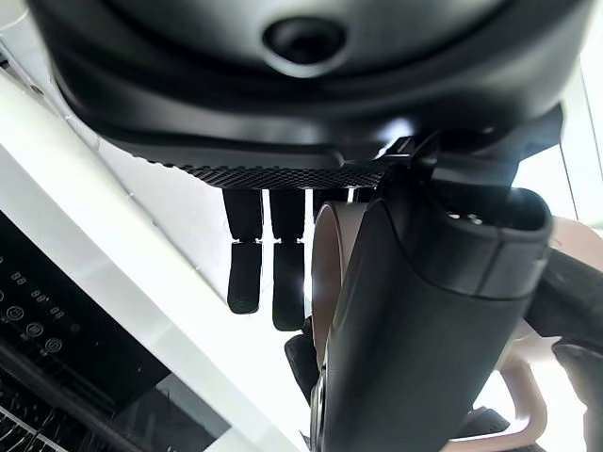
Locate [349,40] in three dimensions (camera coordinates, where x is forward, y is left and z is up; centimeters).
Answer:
(4.5, -0.6, 3.1)

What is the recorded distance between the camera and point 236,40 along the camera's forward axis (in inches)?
1.75

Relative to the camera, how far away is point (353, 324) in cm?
7.9

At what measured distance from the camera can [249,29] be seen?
4.3 centimetres

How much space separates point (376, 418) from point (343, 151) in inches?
2.94

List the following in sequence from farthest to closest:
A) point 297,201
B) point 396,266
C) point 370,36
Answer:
point 297,201 → point 396,266 → point 370,36

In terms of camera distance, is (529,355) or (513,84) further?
(529,355)

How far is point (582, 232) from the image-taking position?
0.366ft

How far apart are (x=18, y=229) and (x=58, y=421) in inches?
9.06

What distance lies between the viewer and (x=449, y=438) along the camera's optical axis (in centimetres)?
8.2

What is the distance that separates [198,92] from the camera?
0.050 meters

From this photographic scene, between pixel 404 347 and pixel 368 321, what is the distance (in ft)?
0.034

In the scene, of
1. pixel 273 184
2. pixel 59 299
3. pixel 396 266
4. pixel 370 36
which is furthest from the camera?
pixel 59 299

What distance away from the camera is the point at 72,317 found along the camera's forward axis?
12.63 inches

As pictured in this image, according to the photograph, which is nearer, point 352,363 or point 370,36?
point 370,36

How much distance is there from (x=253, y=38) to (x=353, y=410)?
0.309ft

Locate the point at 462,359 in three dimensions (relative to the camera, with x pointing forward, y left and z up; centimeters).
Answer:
(6.9, -3.6, -3.0)

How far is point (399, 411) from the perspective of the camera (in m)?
0.079

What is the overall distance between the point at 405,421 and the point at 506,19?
93mm

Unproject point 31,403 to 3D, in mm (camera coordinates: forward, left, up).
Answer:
(318, 321, -192)

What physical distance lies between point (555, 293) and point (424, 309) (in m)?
0.047

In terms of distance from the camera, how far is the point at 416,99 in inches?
1.97

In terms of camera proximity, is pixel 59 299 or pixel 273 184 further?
pixel 59 299
